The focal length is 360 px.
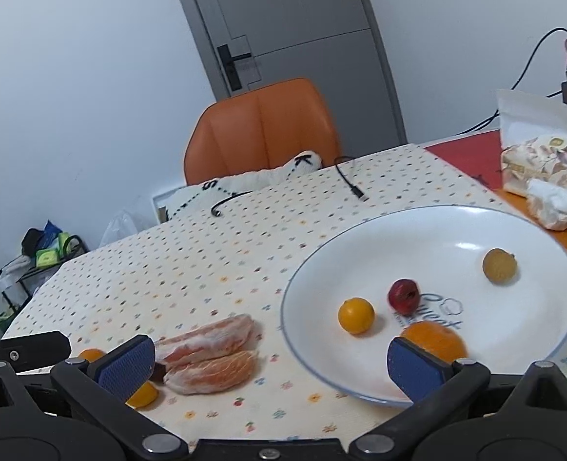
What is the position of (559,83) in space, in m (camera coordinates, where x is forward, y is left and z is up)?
(0.649, -0.680, 0.373)

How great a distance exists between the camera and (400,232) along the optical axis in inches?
12.18

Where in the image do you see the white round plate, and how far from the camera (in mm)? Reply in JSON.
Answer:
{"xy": [526, 242], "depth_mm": 233}

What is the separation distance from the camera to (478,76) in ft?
3.286

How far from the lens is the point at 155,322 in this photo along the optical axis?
0.352 metres

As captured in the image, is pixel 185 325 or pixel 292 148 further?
pixel 292 148

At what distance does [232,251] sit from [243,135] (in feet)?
2.205

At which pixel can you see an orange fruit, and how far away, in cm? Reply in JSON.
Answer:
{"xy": [437, 339], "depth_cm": 17.5}

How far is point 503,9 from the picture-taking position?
2.369 feet

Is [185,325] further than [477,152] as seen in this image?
No

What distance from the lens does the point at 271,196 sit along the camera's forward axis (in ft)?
1.931

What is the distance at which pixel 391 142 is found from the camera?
1869 mm

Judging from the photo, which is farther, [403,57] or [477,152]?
[403,57]

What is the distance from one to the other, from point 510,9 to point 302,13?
111.3cm

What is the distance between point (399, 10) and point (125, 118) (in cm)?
140.8

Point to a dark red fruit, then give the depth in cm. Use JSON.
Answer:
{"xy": [403, 296], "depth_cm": 24.1}

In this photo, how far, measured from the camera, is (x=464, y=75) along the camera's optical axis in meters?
1.080

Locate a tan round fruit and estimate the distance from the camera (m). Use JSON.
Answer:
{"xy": [500, 266], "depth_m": 0.231}

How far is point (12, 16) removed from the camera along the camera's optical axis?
1.331 m

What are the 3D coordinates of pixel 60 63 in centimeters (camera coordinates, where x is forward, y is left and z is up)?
(150.3, 115.4, 90.0)

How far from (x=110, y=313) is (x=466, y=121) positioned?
129.0cm

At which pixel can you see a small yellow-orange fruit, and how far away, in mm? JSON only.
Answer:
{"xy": [356, 314], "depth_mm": 240}
